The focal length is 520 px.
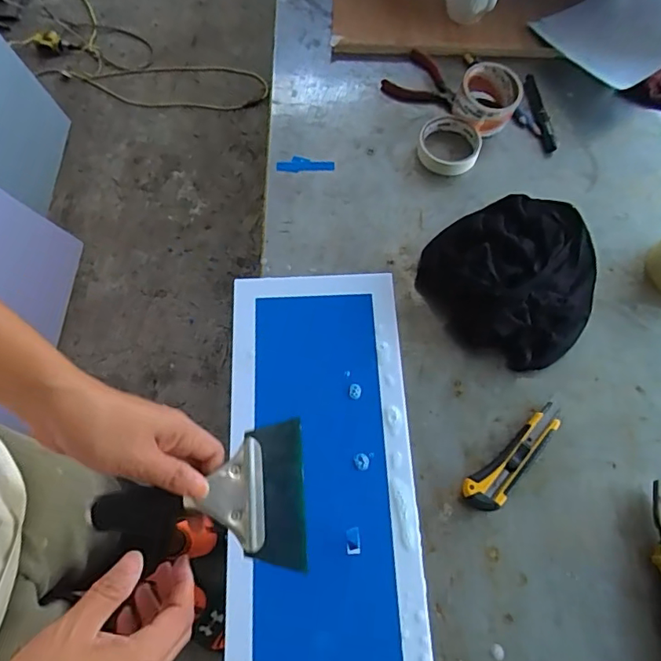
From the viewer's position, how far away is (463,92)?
0.72m

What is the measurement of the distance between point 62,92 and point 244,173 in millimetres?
677

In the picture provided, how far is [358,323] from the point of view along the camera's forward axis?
63.8 cm

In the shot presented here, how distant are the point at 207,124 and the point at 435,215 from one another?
50.49 inches

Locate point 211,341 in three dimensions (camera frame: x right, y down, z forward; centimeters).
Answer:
(-32.6, 3.1, 141.9)

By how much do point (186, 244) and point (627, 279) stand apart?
1200 mm

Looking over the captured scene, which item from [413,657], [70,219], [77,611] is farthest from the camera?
[70,219]

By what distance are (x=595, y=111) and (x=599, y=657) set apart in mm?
704

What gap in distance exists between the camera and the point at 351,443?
22.93 inches

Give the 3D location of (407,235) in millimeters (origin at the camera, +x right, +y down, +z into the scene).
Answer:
(102, -127, 690)

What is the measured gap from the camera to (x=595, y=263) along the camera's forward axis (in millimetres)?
663

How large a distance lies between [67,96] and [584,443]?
1.83 m

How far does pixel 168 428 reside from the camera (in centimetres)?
40.1

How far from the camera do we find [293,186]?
2.366 feet

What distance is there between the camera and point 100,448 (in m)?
0.36

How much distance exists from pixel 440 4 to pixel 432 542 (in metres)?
0.83

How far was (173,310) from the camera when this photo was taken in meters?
1.45

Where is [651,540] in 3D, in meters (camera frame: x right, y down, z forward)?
(0.339, 0.222, 0.547)

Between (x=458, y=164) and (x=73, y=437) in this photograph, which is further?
(x=458, y=164)

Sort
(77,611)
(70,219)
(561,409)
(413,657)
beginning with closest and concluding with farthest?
(77,611) → (413,657) → (561,409) → (70,219)

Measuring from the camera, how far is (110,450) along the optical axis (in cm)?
36.1

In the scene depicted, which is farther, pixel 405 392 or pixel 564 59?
pixel 564 59

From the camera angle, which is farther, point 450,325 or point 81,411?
point 450,325
